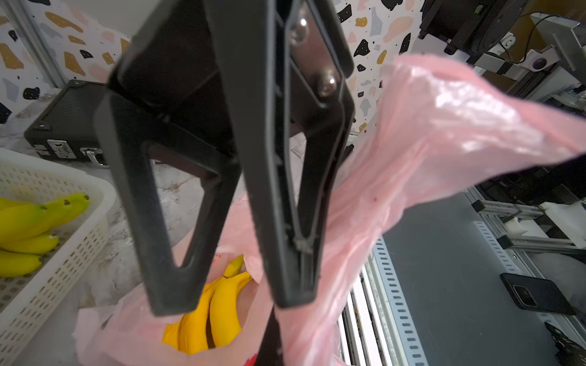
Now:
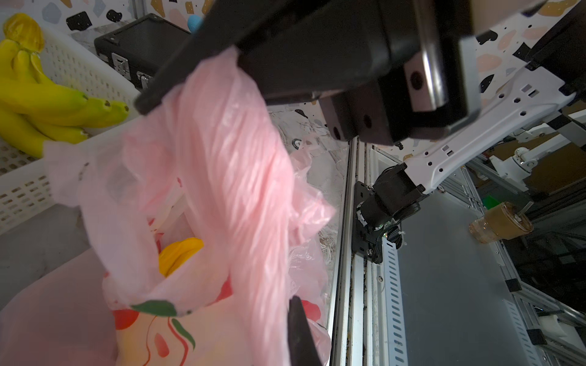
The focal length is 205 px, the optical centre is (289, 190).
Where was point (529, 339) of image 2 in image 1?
[500, 246]
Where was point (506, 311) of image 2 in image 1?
[477, 231]
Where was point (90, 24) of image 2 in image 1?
[9, 112]
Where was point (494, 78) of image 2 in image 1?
[411, 35]
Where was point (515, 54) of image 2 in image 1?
[421, 10]
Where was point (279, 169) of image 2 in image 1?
moved
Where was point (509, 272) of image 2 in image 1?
[473, 195]
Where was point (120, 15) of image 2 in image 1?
[37, 89]
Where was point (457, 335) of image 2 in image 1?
[442, 268]
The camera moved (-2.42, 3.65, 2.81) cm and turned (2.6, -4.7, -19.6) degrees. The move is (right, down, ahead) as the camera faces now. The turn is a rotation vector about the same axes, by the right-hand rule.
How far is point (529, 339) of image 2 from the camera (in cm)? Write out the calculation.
Same point in image 1: (500, 246)
Lens distortion: small, but non-square pixels can throw off triangulation
Estimated depth ≈ 48.3 cm
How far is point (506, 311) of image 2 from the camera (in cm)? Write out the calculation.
Same point in image 1: (477, 231)
Lens distortion: small, but non-square pixels can throw off triangulation
Estimated depth ≈ 50.4 cm
